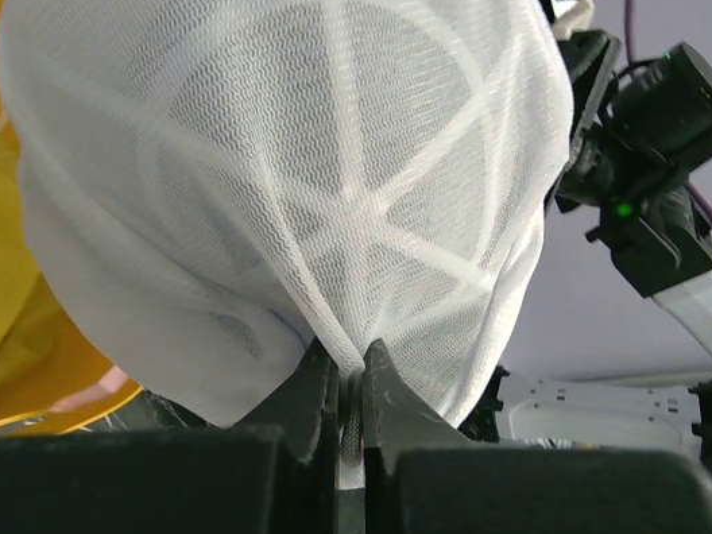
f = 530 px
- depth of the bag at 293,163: 12.0 cm.
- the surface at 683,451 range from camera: 48.7 cm.
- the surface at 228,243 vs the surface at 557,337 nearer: The surface at 228,243.
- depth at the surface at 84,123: 12.8 cm.
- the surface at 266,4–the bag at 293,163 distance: 3.4 cm.
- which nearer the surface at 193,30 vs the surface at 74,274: The surface at 193,30.
